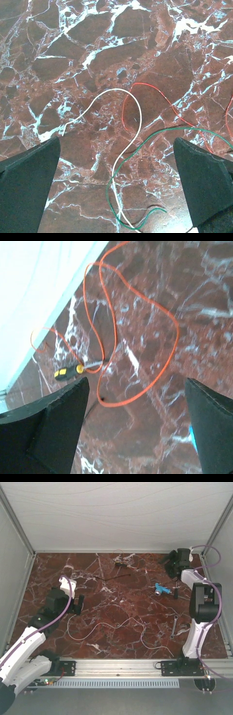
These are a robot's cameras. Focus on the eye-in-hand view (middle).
how far is the thin dark strip seen at (90, 409) away from the gripper tips
(in cm) Reply in plain English.

About 24.6 cm straight-line.

Is the yellow-and-black screwdriver seen at (68, 372) less than 56 cm away from the gripper tips or not? (yes/no)

yes

